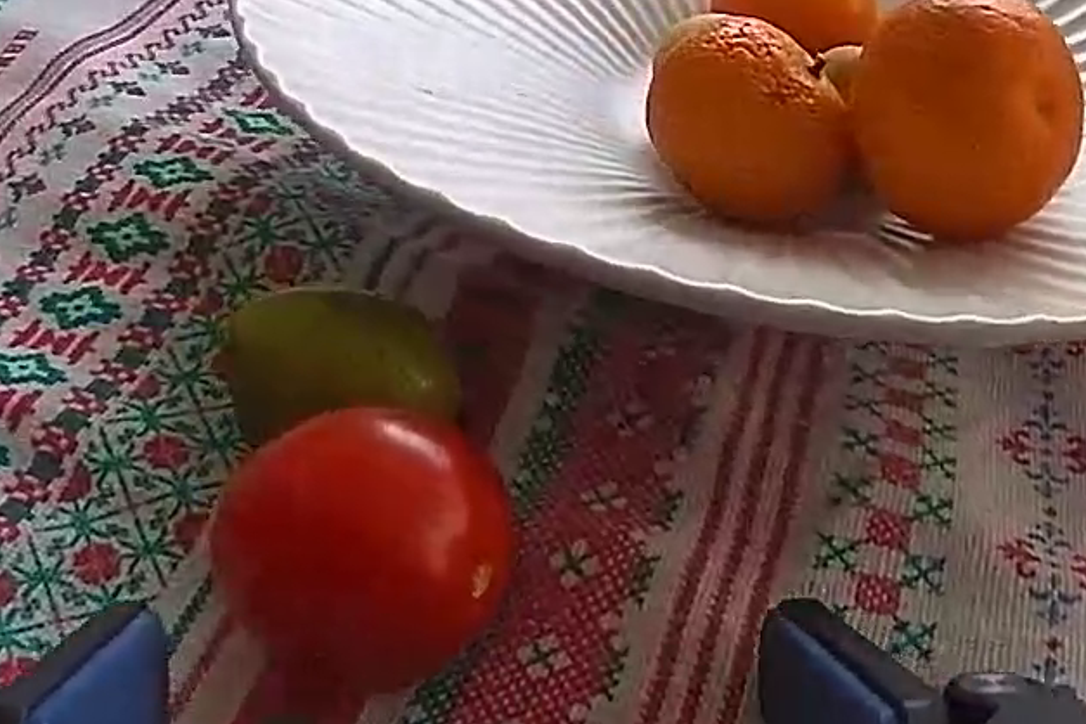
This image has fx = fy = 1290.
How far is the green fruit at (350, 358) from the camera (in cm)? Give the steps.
Real size ≈ 3.2 cm
Endpoints: (223, 372), (445, 348)
Apparent size = √((445 - 223)² + (372 - 348)²) = 223 px
Distance from the camera = focal length · real size / apparent size = 1290 · 3.2 / 223 = 18.5 cm
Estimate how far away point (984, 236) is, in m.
0.198
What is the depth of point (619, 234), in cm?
19.3
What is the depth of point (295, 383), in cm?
17.7
